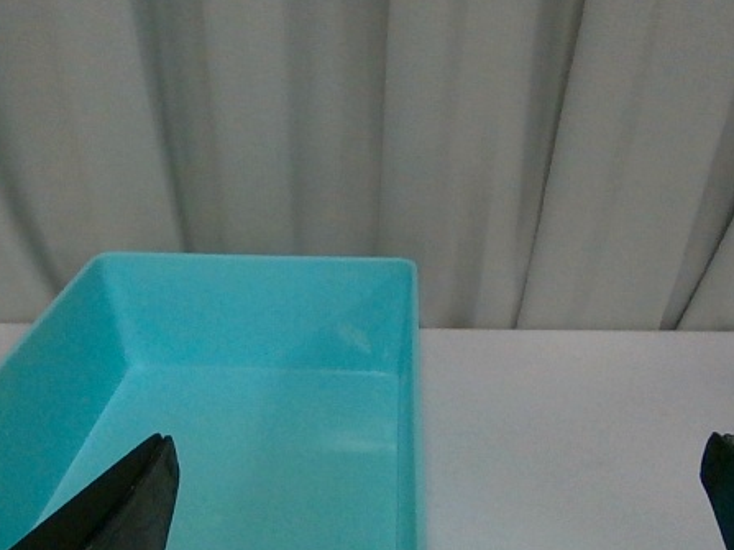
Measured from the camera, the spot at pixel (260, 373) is 51.9 centimetres away.
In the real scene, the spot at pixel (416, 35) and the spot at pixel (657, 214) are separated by 23.1 centimetres, point to point.
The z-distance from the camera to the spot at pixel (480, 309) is 57.0 centimetres.
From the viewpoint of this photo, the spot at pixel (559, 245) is 52.4 centimetres away.
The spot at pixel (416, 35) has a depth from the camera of 43.6 centimetres.
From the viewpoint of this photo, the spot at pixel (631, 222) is 50.8 centimetres away.
